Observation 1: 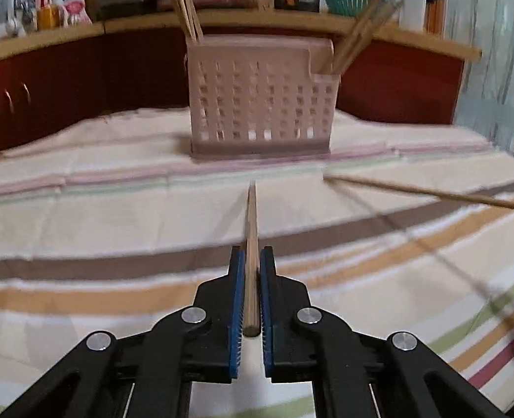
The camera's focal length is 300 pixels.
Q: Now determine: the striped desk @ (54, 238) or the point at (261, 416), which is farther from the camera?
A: the striped desk @ (54, 238)
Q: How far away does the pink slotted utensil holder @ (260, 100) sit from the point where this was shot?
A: 32.9 cm
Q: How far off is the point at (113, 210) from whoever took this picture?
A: 27.6 cm
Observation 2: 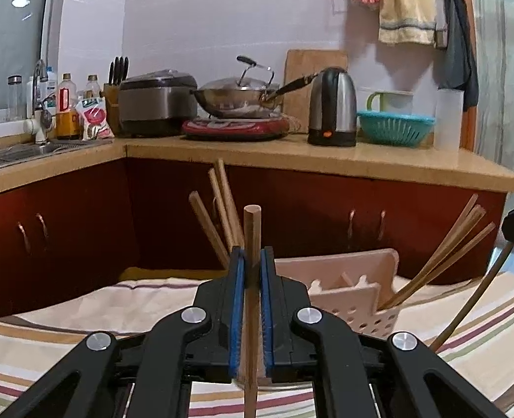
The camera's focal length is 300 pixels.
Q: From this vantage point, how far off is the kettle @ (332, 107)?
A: 77.8 cm
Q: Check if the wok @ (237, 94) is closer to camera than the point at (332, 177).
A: no
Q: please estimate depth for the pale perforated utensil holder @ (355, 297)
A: 26.7 cm
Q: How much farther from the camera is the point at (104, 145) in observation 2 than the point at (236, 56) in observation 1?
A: 54.2 cm
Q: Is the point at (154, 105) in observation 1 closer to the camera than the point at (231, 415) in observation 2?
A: no
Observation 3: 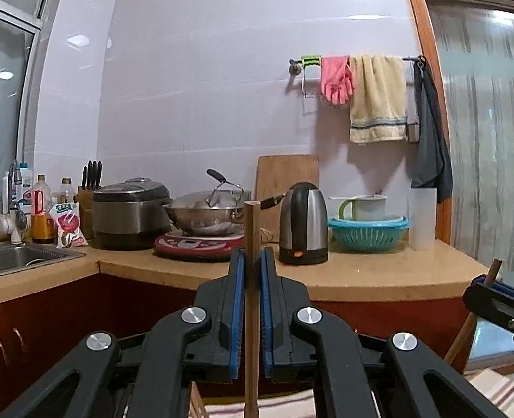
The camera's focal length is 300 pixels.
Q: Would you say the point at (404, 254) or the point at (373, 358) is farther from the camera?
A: the point at (404, 254)
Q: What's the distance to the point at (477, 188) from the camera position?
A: 125.0 cm
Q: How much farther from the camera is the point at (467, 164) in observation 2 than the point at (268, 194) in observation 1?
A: 35.3 cm
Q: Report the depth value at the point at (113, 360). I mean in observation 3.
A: 6.3 cm
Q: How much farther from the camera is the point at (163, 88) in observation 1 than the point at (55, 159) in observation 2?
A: 22.9 cm
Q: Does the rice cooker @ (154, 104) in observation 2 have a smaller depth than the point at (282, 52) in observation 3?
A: yes
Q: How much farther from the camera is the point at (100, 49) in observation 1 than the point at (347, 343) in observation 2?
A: 72.5 cm
